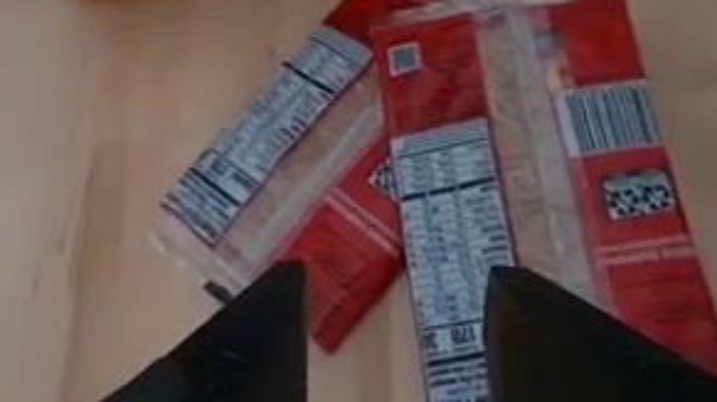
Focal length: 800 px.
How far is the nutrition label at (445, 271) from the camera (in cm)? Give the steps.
Real size ≈ 3.8 cm
Opposite edges: (409, 277), (511, 263)
Size in the image = √((511 - 409)² + (277 - 263)²) = 103 px
Distance = focal length × real size / size in the image = 800 × 3.8 / 103 = 29.5 cm
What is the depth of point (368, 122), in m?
0.332
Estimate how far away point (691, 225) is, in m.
0.295
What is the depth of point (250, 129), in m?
0.351
